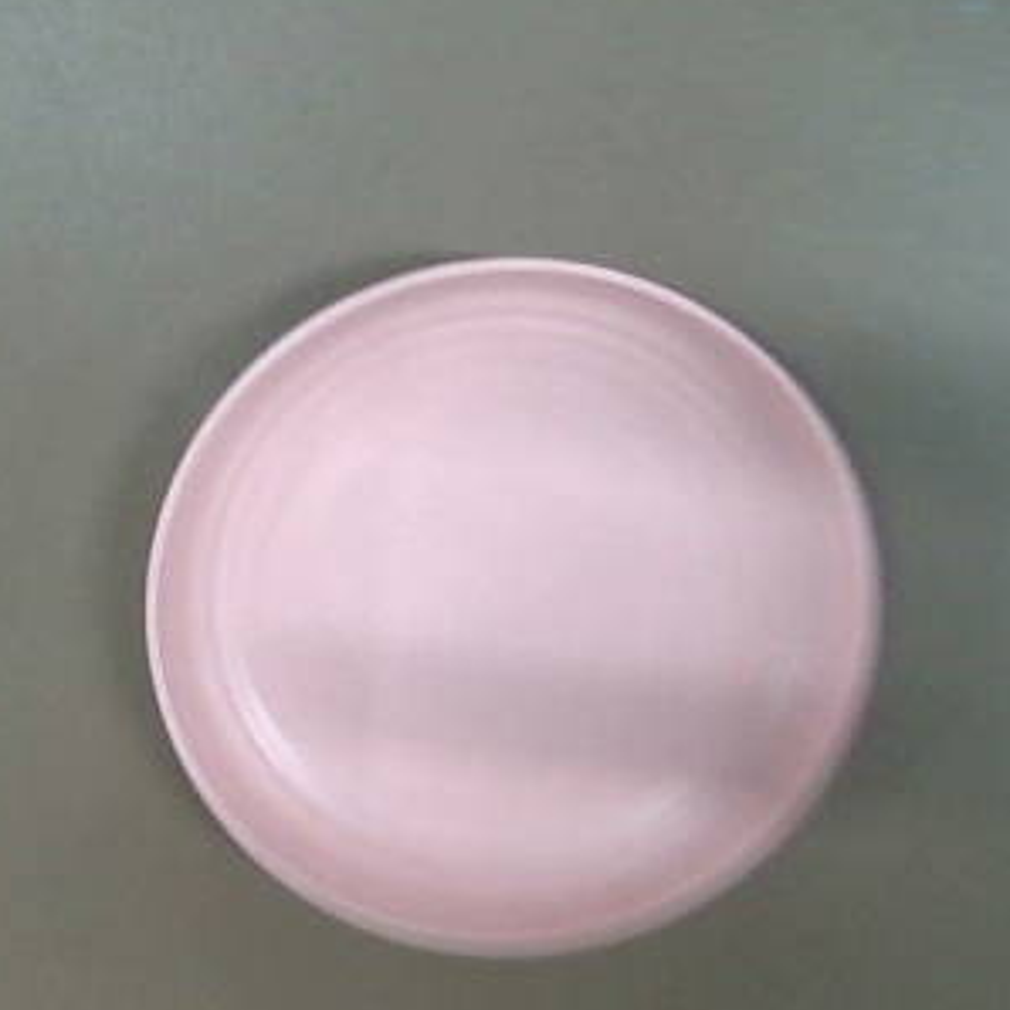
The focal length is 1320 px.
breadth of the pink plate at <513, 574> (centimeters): 20.4
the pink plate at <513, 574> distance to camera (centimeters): 37.8
